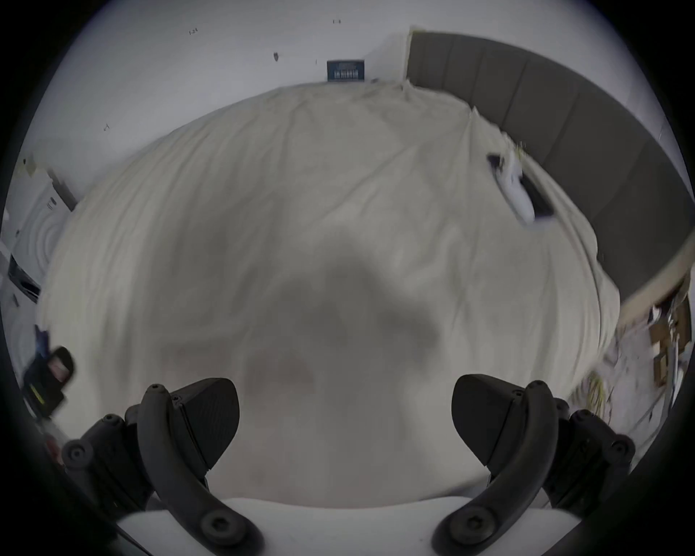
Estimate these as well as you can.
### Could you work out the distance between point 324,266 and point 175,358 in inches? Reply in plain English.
The vector from point 324,266 to point 175,358 has a length of 7.7 in.

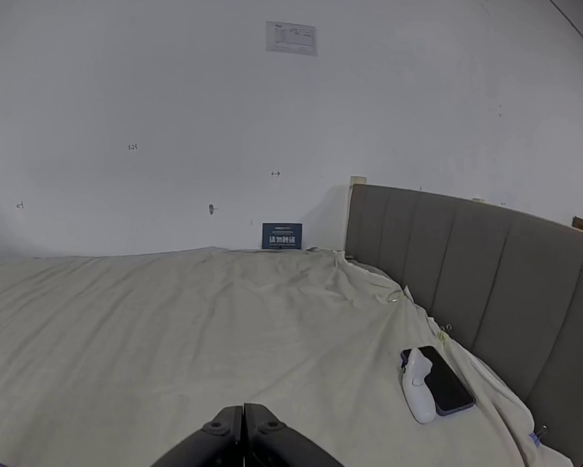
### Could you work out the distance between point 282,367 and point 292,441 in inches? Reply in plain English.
The vector from point 282,367 to point 292,441 has a length of 16.0 in.

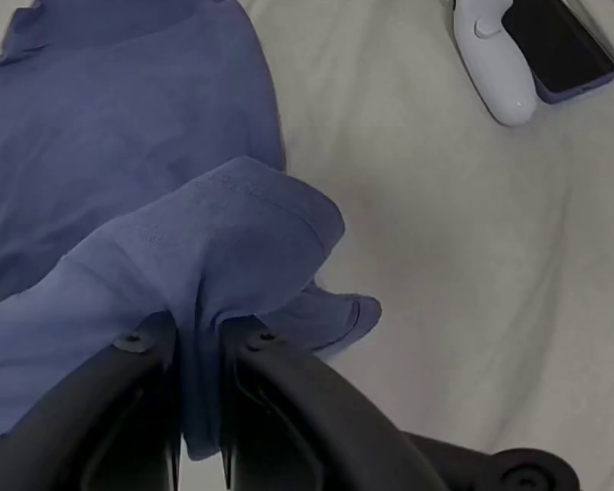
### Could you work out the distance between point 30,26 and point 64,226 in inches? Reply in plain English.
The vector from point 30,26 to point 64,226 has a length of 9.0 in.

